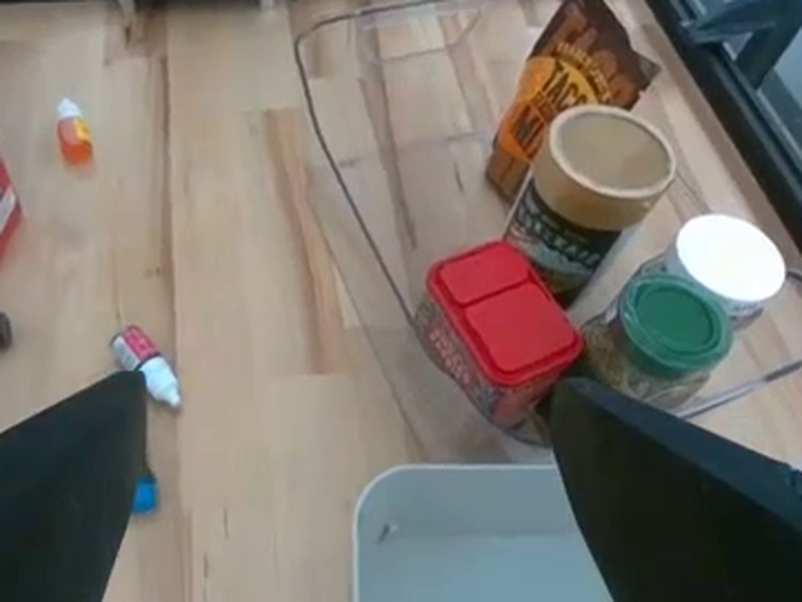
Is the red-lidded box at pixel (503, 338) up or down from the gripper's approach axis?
down
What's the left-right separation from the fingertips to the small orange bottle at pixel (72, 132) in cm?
15.3 centimetres to the left
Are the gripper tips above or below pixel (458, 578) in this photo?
above
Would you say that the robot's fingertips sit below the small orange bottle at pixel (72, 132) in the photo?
yes
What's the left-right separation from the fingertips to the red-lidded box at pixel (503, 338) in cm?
7.6 centimetres to the right
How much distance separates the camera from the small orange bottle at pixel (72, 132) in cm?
45.5 centimetres
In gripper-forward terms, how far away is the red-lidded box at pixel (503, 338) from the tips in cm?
18.1 centimetres
